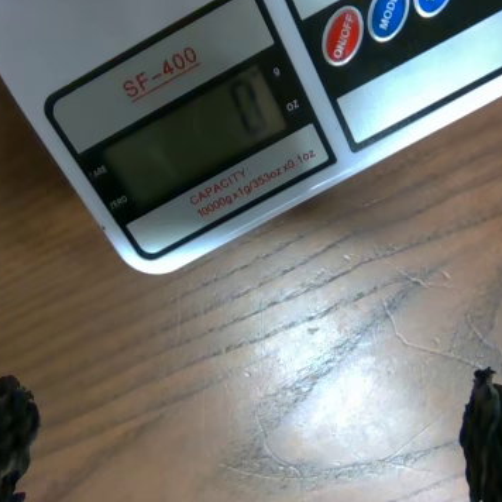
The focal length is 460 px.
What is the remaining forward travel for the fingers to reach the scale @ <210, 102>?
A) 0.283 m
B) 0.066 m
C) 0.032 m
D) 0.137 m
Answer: B)
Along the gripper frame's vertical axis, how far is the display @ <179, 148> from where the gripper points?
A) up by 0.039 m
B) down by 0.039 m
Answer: A)
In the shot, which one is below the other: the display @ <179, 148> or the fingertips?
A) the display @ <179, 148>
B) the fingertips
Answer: B)
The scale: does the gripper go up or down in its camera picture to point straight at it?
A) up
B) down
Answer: A)
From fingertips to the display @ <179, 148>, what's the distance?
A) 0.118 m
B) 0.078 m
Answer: B)
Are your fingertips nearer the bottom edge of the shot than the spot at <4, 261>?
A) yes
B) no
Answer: A)
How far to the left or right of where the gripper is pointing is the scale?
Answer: left by 0.011 m
